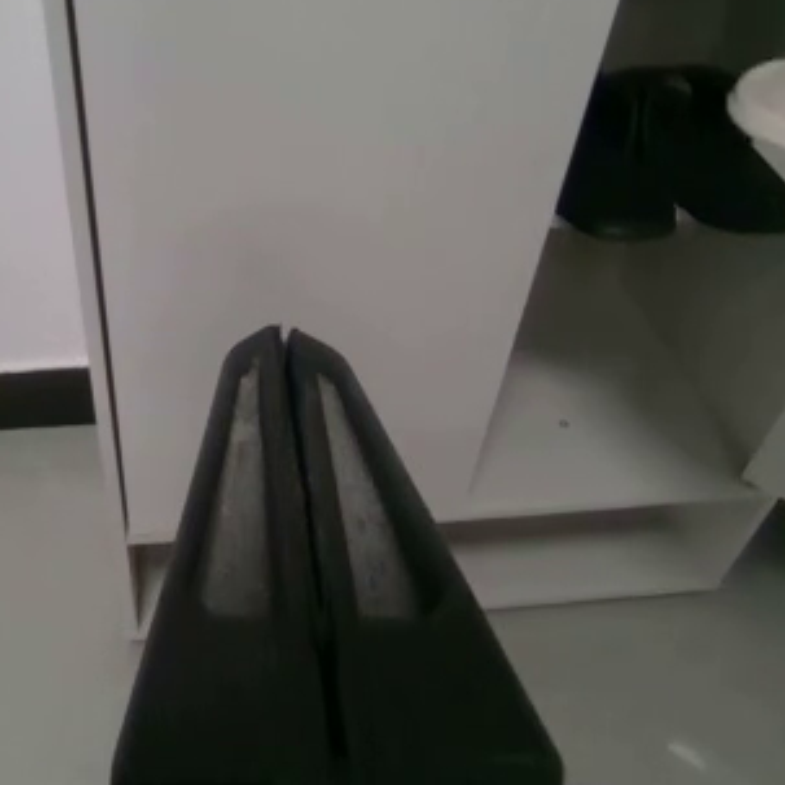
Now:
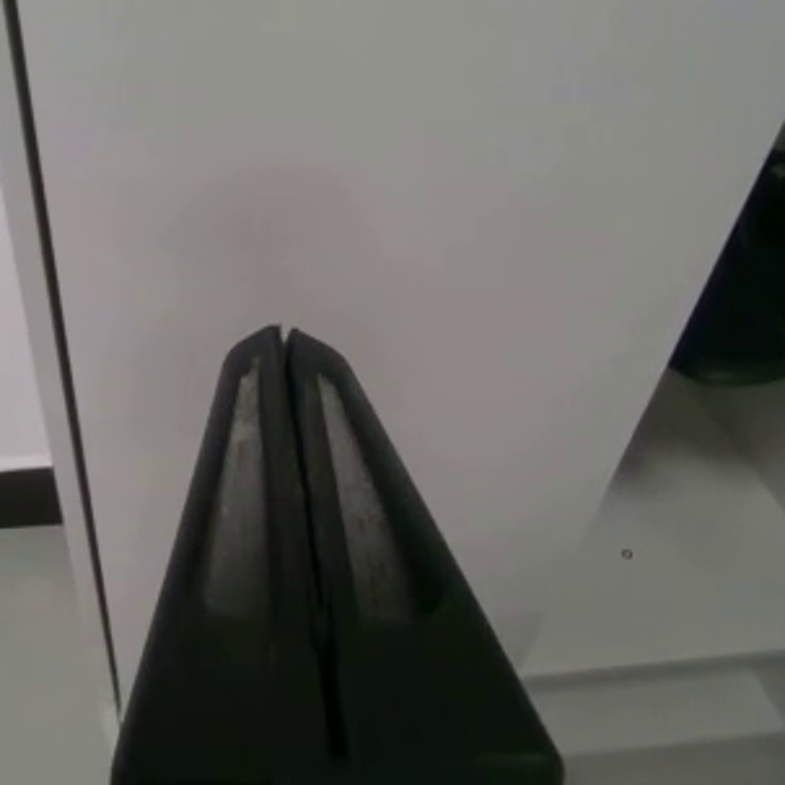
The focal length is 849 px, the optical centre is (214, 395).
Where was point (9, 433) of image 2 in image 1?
[45, 336]
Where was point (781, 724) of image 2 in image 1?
[696, 578]
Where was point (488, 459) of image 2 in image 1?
[425, 281]
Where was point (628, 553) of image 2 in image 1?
[564, 422]
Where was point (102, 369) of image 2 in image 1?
[130, 182]
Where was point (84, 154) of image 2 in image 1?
[123, 4]
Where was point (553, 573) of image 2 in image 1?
[485, 396]
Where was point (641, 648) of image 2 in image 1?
[570, 492]
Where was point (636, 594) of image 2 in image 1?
[568, 453]
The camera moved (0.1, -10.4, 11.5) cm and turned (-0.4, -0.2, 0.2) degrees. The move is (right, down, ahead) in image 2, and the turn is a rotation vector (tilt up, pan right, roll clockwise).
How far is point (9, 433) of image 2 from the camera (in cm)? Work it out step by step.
Match in image 1: (45, 336)
Lens distortion: small
Corrected for the turn = (45, 336) rotated by (0.4, 0.2, -0.2) degrees = (48, 331)
Shift in y = 331 - 433 = -102 px
Pixels from centre = 331 - 395 = -64 px
Depth = (focal length * move down - pixels from centre * move ahead) / shift = (849 * (-10.4) - (-64) * 11.5) / (-102) = (-8829.6 - (-736)) / (-102) = -8093.6 / (-102) = 79.3 cm
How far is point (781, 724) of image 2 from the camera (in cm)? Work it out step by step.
Match in image 1: (696, 578)
Lens distortion: small
Corrected for the turn = (696, 578) rotated by (0.4, 0.2, -0.2) degrees = (700, 570)
Shift in y = 570 - 724 = -154 px
Pixels from centre = 570 - 395 = 175 px
Depth = (focal length * move down - pixels from centre * move ahead) / shift = (849 * (-10.4) - 175 * 11.5) / (-154) = (-8829.6 - 2012.5) / (-154) = -10842.1 / (-154) = 70.4 cm
